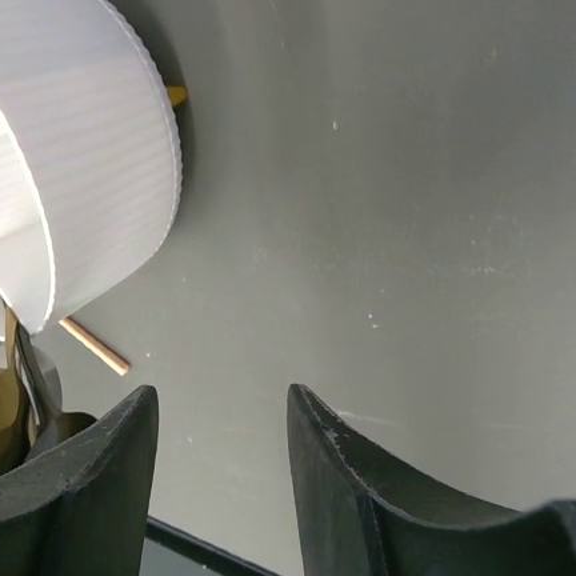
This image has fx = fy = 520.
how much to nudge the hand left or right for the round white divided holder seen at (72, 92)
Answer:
left by 5.1 centimetres
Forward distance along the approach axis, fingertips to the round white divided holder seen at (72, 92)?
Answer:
approx. 9.5 centimetres
